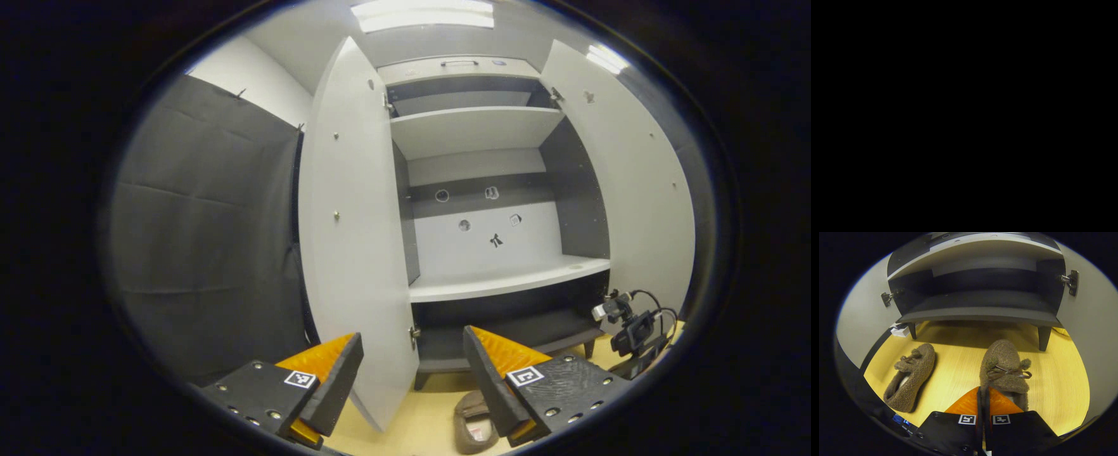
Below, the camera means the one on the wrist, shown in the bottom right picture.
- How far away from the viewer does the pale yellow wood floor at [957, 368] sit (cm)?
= 24.6
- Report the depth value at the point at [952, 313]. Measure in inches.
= 8.2
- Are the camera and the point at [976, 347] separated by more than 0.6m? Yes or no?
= no
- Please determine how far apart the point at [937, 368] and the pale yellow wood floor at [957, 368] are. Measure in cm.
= 6.0
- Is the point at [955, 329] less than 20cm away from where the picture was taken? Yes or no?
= no
